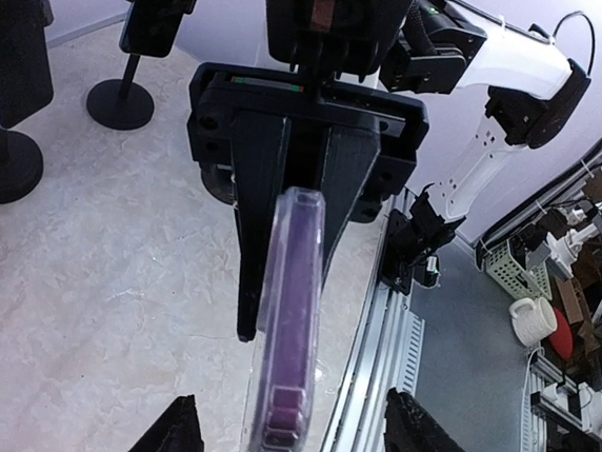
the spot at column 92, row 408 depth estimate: 29 cm
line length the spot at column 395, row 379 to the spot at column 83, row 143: 56 cm
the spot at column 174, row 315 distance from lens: 40 cm
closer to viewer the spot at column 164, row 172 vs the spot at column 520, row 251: The spot at column 164, row 172
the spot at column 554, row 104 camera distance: 34 cm
